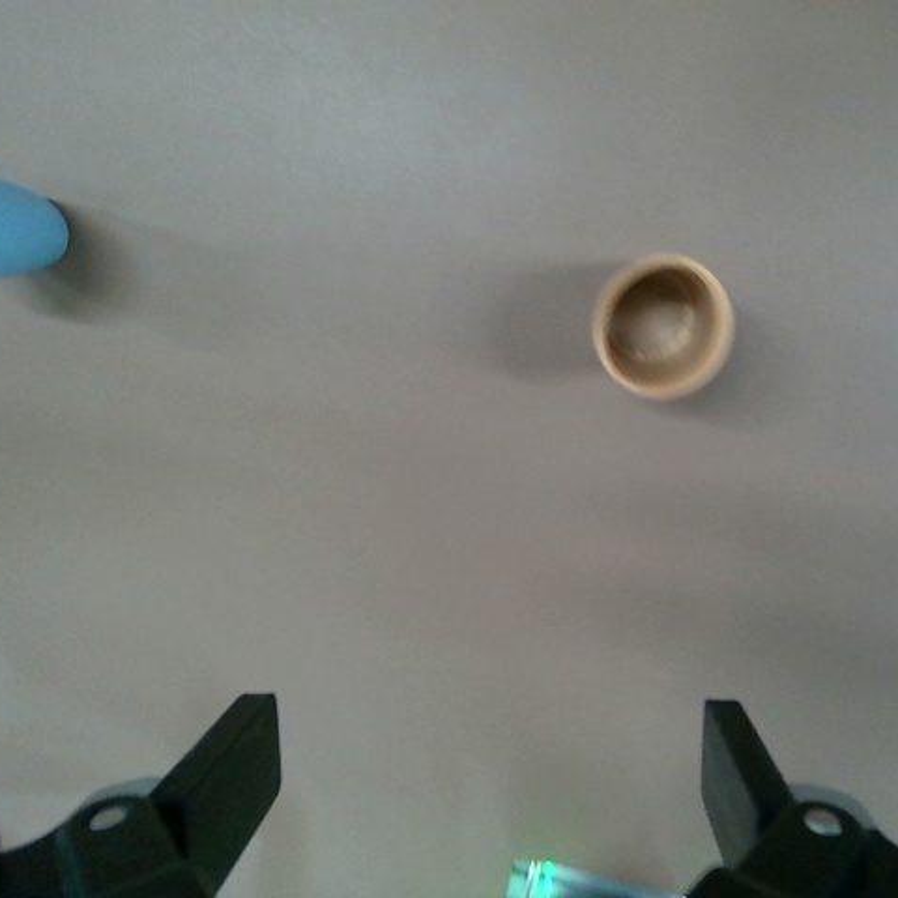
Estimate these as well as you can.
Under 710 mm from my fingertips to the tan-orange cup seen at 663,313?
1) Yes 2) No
1) Yes
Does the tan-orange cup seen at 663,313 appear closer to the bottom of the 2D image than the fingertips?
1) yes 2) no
2) no
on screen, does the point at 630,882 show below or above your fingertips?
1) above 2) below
2) below
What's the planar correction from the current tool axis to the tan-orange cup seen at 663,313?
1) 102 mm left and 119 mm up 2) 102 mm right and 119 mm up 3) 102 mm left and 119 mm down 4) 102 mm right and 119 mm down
2) 102 mm right and 119 mm up
